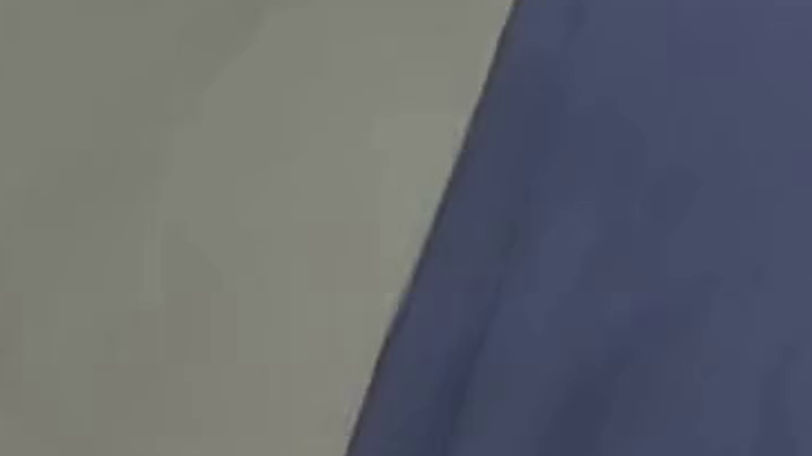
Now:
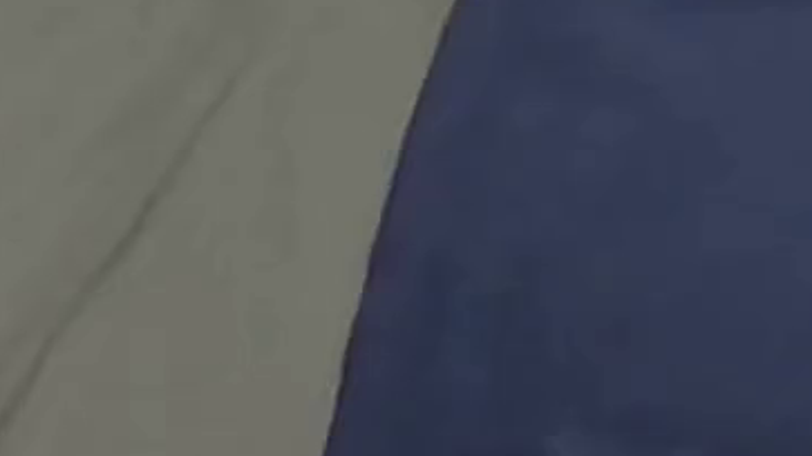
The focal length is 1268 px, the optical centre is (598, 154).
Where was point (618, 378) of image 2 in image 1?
[720, 71]
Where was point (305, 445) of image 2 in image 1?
[463, 90]
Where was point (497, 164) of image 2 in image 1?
out of view
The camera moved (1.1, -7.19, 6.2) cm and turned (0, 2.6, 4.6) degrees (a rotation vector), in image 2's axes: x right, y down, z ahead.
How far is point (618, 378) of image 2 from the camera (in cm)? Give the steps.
Match in image 1: (720, 71)
Lens distortion: small
Without the rotation = (720, 71) rotated by (0, -2.6, -4.6) degrees = (655, 64)
Shift in y = 64 - 378 = -314 px
Pixels from centre = 64 - 154 = -90 px
Depth = (focal length × move down - pixels from centre × move ahead) / shift = (1268 × (-7.19) - (-90) × 6.2) / (-314) = (-9116.92 - (-558)) / (-314) = -8558.92 / (-314) = 27.3 cm
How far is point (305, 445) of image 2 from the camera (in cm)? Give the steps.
Match in image 1: (463, 90)
Lens distortion: too large to triangulate
Depth by eye ≈ 24.9 cm
